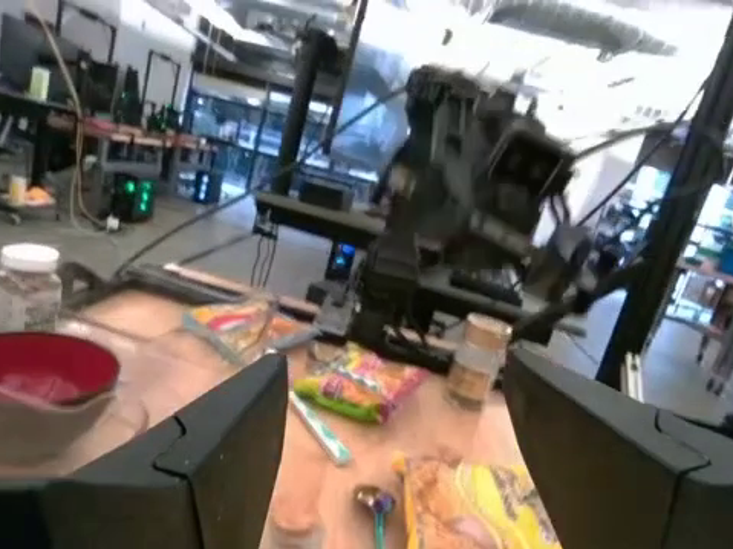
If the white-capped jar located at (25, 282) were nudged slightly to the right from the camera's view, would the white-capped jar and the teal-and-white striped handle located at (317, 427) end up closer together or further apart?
closer together
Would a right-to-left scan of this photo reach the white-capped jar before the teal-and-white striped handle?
no
